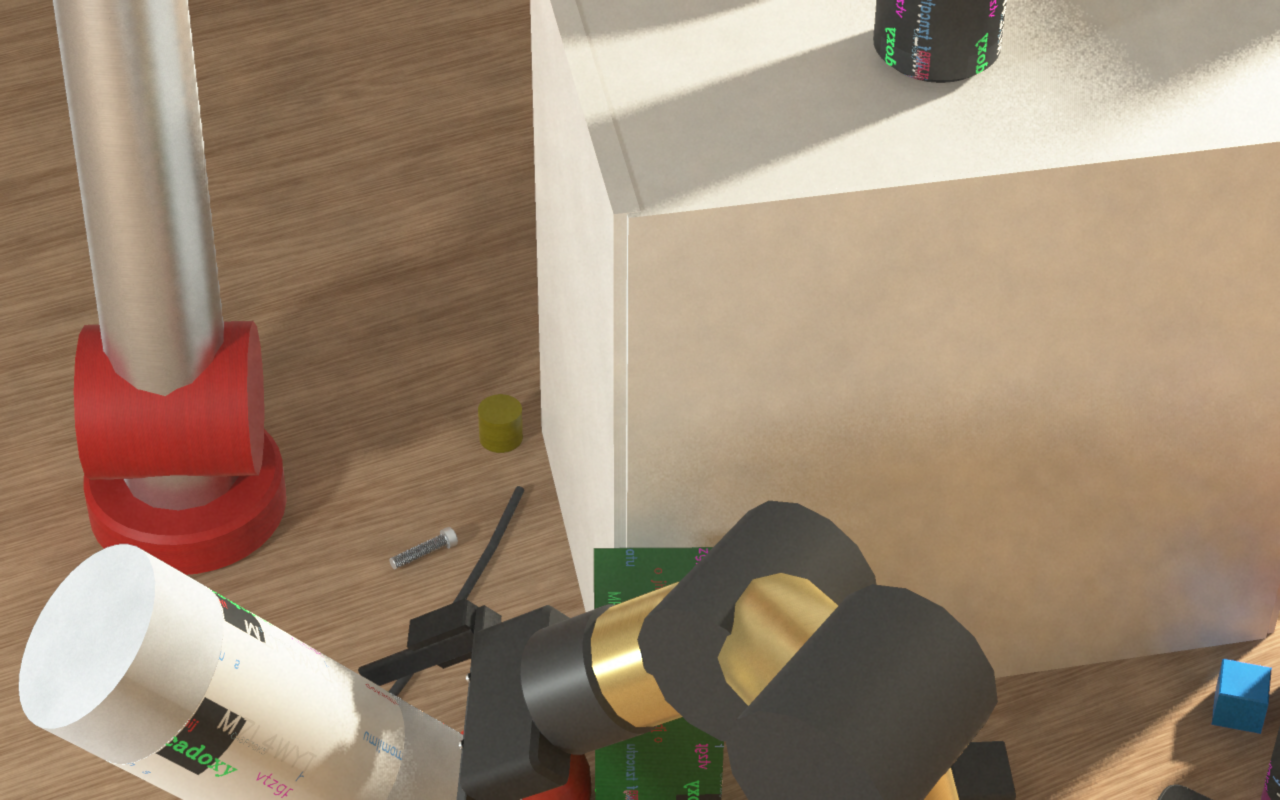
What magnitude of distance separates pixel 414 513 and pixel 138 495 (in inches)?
6.78

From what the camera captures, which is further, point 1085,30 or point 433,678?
point 433,678

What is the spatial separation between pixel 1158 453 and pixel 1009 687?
0.611ft

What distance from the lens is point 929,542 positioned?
1474 millimetres

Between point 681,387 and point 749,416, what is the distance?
0.046 metres

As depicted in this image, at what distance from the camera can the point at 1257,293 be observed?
139.1cm

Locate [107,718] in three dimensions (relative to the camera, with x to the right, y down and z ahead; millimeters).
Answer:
(-227, 136, 1124)

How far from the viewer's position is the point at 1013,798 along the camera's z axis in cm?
147.6

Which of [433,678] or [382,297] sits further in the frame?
[382,297]

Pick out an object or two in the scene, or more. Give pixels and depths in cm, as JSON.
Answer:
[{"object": "block", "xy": [1241, 696], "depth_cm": 152.0}, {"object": "cylinder", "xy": [500, 423], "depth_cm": 168.8}]

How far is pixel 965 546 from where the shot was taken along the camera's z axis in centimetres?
148.3

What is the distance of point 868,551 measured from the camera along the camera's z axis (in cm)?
147.0

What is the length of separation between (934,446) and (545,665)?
35.8cm

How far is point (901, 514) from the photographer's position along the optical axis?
4.771 ft

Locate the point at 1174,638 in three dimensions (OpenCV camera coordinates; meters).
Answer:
(0.320, 0.143, 1.575)

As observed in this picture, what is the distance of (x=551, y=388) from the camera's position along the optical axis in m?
1.634

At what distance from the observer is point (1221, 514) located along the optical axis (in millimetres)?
1506

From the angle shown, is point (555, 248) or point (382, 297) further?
point (382, 297)
